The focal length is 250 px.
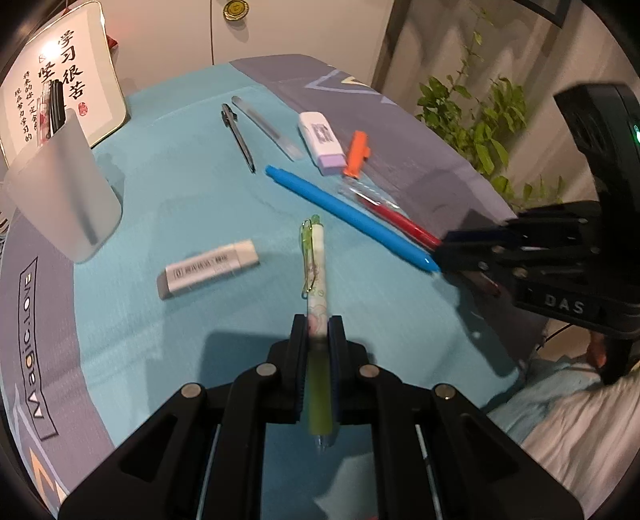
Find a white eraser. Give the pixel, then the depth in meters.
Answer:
[208, 270], 0.126 meters

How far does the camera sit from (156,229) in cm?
14.4

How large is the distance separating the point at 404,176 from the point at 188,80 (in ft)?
1.215

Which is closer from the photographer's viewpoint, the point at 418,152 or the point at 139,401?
the point at 139,401

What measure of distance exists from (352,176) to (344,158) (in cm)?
1.8

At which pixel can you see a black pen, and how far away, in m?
[238,138], 0.193 m

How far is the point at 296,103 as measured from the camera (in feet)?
0.798

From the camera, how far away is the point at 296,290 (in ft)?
0.446

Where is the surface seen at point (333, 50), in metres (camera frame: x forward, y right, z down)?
(0.537, 0.038, -0.638)

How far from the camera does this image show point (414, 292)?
0.145 metres

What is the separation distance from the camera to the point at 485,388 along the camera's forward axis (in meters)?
0.117

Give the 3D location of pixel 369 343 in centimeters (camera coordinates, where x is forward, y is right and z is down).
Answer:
(12.6, 2.6, 4.5)

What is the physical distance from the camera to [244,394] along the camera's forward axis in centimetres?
6.2

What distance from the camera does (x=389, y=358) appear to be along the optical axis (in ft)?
0.403

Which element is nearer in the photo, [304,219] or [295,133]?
[304,219]

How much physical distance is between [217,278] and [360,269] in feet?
0.276

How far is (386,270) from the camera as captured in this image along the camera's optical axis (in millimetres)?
149

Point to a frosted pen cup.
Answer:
[60, 187]

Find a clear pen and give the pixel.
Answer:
[268,128]

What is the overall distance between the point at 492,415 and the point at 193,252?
0.730 ft

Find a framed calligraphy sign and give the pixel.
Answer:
(67, 80)

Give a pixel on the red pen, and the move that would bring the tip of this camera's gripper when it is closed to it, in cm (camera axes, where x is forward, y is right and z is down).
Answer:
(400, 223), offset (3.5, 5.6, -6.1)
